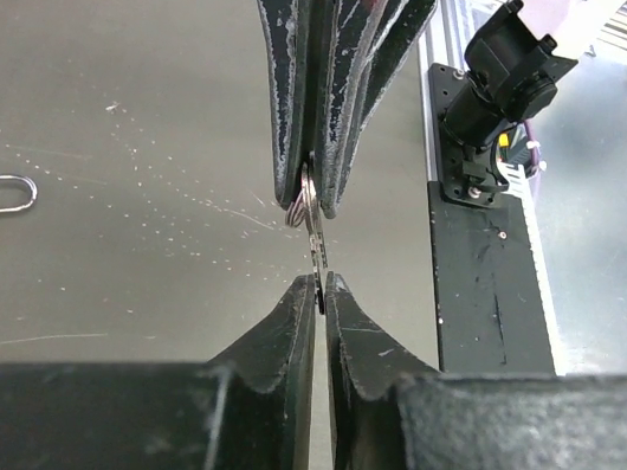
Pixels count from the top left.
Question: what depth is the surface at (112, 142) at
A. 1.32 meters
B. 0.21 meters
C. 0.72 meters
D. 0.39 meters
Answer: D.

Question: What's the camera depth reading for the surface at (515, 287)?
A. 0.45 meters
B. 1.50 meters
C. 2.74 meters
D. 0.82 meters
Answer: A.

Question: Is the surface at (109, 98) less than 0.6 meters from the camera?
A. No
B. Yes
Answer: B.

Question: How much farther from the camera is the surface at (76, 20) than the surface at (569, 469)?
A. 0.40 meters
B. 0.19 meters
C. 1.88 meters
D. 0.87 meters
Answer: A.

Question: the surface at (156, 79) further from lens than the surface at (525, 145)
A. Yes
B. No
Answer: B.

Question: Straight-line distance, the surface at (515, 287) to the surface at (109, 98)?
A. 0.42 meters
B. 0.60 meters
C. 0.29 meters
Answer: A.

